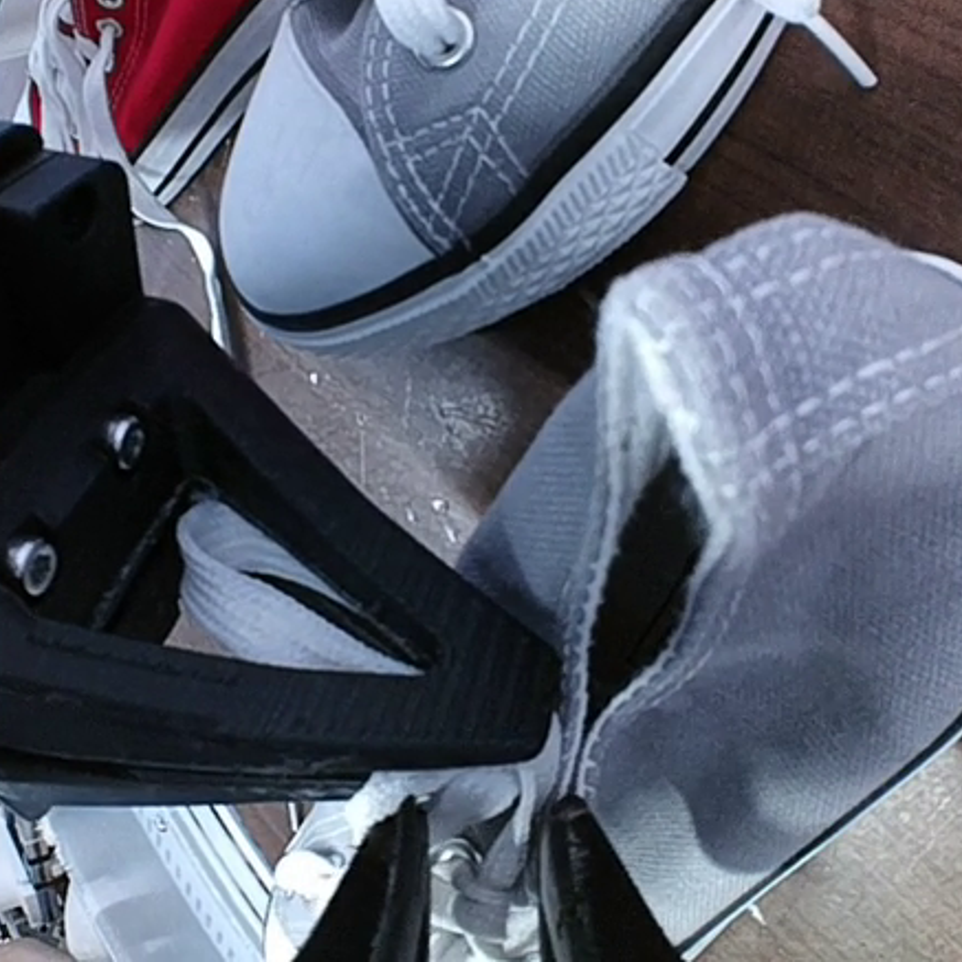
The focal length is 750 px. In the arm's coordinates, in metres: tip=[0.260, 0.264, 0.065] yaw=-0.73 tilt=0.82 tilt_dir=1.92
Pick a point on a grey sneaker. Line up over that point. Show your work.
Grey sneaker: at (496, 86)
Spot straight below the gripper: (483, 828)
Gap right in the picture: about -0.004 m
Gap up in the picture: about 0.101 m
Picture right, in the arm's axes = (cos(yaw), sin(yaw)) = (cos(-0.73), sin(-0.73)) = (0.745, -0.667)
Picture up, in the arm's axes = (-sin(yaw), cos(yaw)) = (0.667, 0.745)
Move = gap right * picture right + gap up * picture up = -0.004 * (0.745, -0.667) + 0.101 * (0.667, 0.745) = (0.064, 0.078) m
Goal = tip + move = (0.260, 0.264) + (0.064, 0.078) = (0.324, 0.342) m
Distance to move = sqrt(0.064^2 + 0.078^2) = 0.101 m
Lined up to begin with (within 0.02 m)? 0.101 >= 0.02, so no
